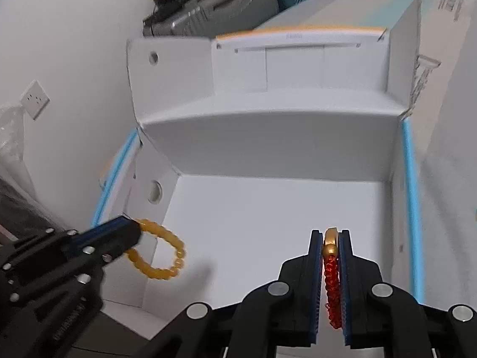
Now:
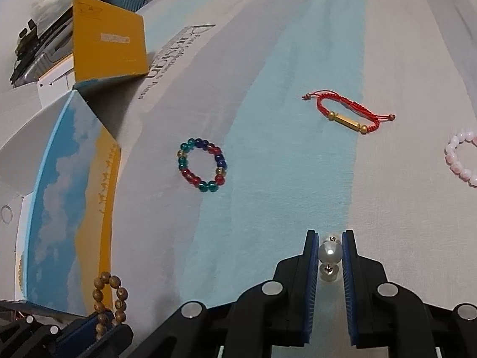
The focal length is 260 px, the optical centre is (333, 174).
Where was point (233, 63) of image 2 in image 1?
out of view
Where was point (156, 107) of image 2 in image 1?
[428, 148]
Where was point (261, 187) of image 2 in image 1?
out of view
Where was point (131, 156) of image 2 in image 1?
hidden
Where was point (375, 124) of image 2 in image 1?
out of view
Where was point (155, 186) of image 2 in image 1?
[456, 240]
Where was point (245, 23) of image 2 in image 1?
[475, 77]
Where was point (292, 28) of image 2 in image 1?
out of view
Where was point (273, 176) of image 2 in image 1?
out of view
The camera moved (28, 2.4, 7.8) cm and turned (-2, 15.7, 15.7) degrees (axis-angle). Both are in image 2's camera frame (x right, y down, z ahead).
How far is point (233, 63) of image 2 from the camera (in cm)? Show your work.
Match in image 1: out of view, so can't triangulate
Depth by eye: about 35.8 cm
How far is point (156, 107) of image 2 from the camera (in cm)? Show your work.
Match in image 1: (428, 148)
Lens distortion: too large to triangulate
Depth by eye: about 30.6 cm
